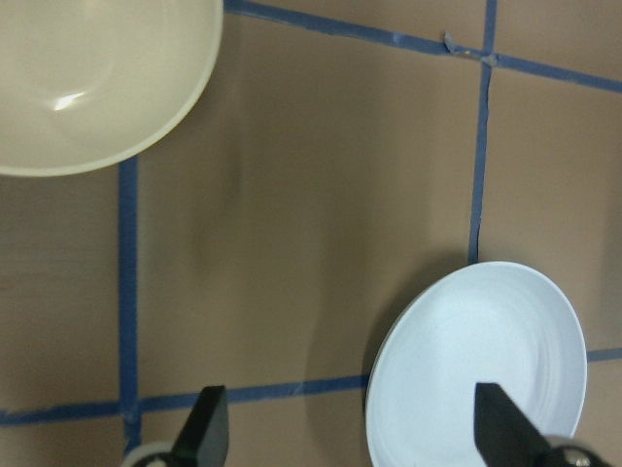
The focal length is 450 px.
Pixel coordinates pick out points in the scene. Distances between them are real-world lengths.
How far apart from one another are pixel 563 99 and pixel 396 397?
270 mm

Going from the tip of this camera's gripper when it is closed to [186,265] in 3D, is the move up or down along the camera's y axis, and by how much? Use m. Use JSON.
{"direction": "up", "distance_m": 0.040}

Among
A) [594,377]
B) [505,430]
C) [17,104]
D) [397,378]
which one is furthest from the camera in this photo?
[594,377]

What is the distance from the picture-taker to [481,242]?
34.7 cm

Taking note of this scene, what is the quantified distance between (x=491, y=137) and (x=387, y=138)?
0.090 m

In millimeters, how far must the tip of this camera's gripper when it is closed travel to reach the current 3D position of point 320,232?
149

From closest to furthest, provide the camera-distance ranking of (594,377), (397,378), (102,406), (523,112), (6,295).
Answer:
(6,295) → (102,406) → (397,378) → (523,112) → (594,377)

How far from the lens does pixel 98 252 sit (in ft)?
0.821

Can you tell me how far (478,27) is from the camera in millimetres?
327

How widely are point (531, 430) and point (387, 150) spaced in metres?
0.221

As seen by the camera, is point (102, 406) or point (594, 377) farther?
point (594, 377)

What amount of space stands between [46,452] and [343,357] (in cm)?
18.5

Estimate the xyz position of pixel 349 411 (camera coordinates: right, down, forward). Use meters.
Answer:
(0.025, 0.124, 0.318)

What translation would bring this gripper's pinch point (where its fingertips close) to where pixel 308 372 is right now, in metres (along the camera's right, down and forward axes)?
(-0.016, 0.035, 0.143)

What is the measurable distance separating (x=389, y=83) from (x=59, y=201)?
215mm

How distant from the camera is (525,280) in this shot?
34.4 centimetres

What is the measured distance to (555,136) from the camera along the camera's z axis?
1.193 feet

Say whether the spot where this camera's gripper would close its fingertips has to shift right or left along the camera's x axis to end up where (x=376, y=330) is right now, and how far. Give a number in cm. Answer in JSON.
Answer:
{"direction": "right", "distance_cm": 3.2}

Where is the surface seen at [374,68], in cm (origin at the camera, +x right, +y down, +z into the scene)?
(4.1, -11.1, 30.0)

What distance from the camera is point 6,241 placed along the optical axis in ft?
0.767

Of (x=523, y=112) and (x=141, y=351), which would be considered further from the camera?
(x=523, y=112)

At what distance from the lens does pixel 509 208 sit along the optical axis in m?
0.354

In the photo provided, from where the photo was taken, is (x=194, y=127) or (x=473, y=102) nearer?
(x=194, y=127)

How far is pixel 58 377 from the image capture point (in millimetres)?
249

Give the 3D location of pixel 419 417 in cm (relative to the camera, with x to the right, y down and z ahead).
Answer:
(7.9, 13.7, 33.8)

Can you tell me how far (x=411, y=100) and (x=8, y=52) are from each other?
0.775 feet

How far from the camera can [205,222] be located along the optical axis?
27.0cm
